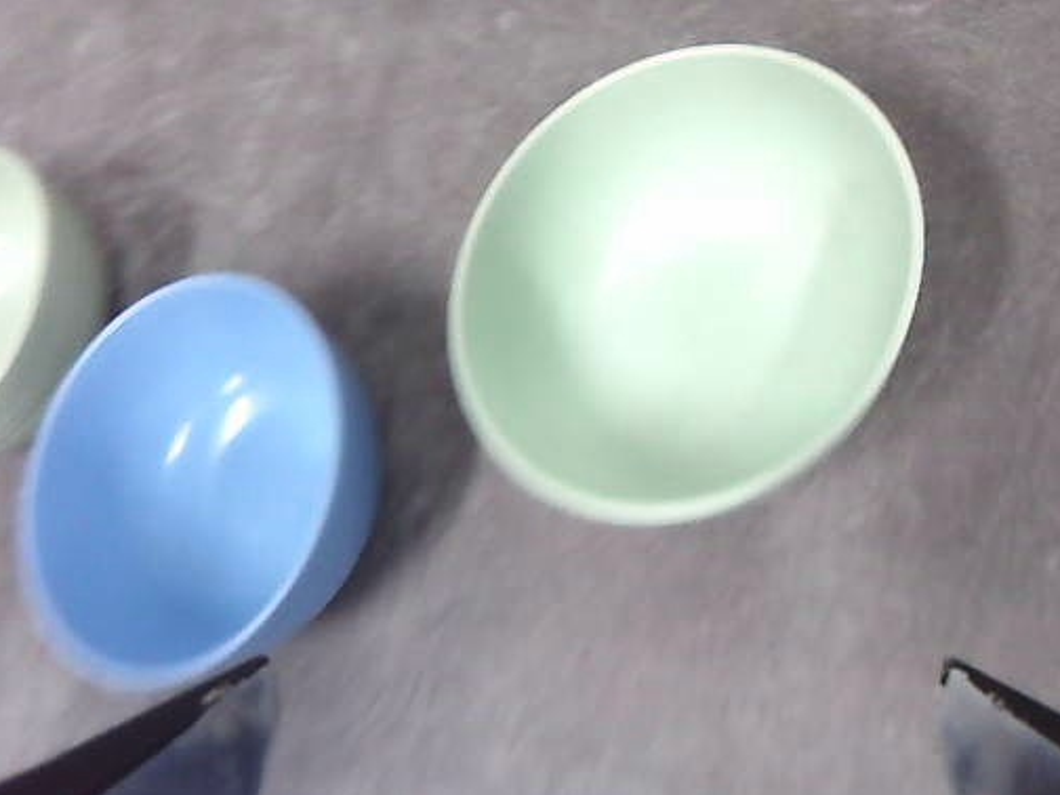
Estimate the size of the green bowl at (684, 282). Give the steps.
Real size ≈ 13.7 cm
Opposite edges: (572, 513), (799, 58)
Size in the image = √((799 − 572)² + (513 − 58)²) = 508 px
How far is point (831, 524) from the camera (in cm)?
28.5
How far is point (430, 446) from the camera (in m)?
0.349
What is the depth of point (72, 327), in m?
0.384
